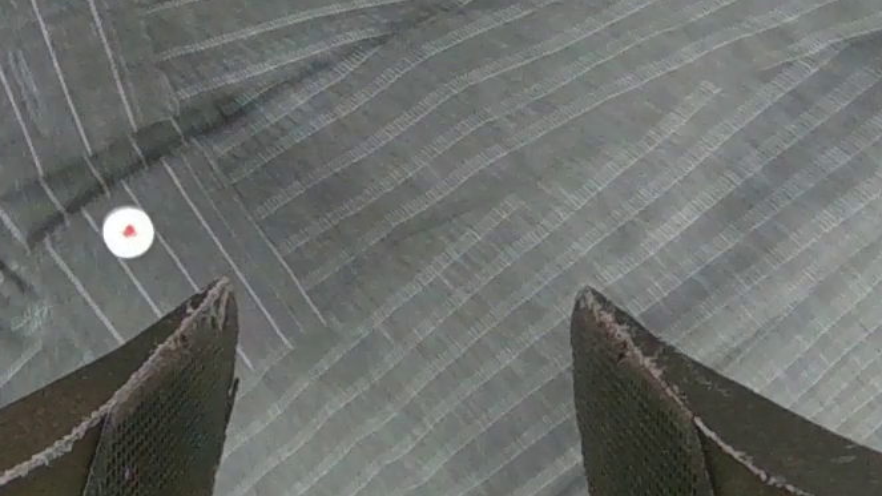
Could you check if the pinstriped fabric at (704, 11) is to the left or right of the pale button in this image?
Right.
From the pinstriped fabric at (704, 11), which vertical direction in the image leads to the pale button? Say up or down.
Down.
Quick check: if the gripper pushes 0.084 m straight ahead, do the fingertips stop short of the pale button? Reply YES or NO.
NO.
